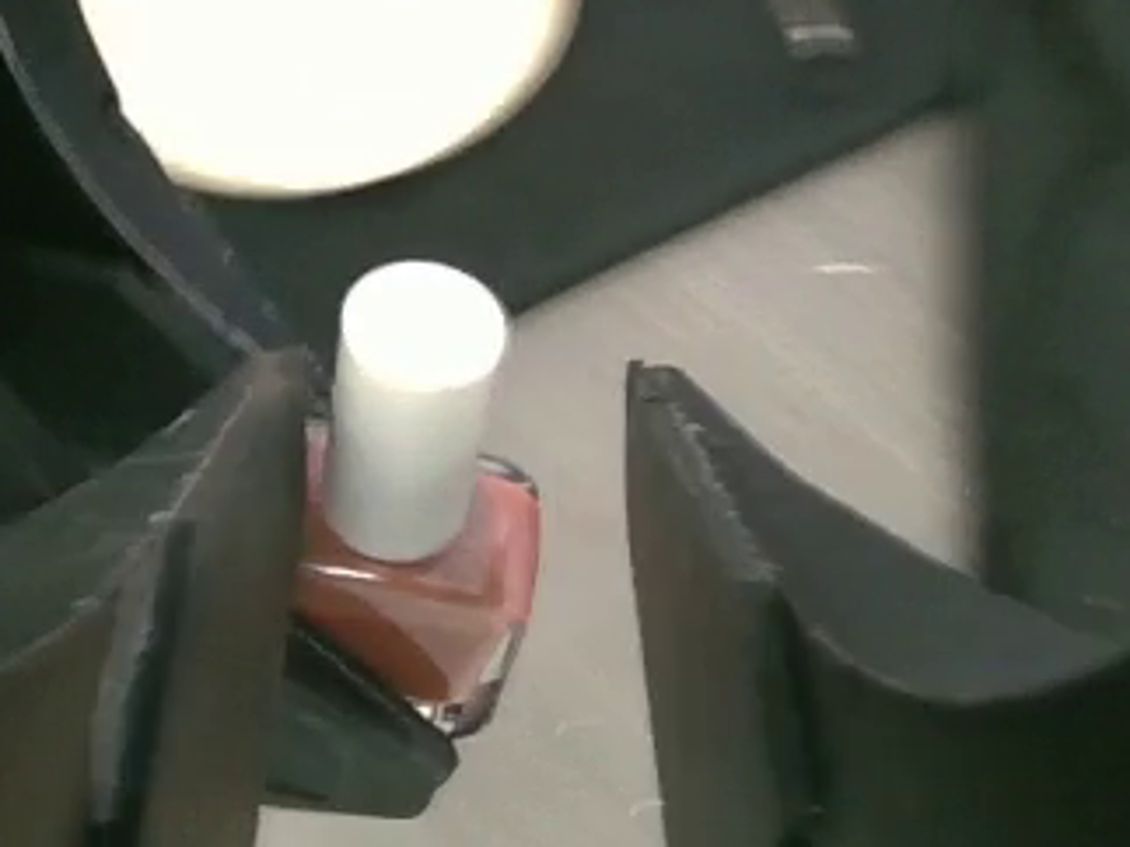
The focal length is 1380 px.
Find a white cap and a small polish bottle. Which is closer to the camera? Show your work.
White cap: pixel (425, 327), depth ≈ 12.8 cm
Small polish bottle: pixel (418, 579), depth ≈ 14.8 cm
Depths: 12.8 < 14.8
Closer: white cap
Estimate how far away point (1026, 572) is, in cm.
44.9
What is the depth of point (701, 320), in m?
0.519
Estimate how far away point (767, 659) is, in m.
0.074
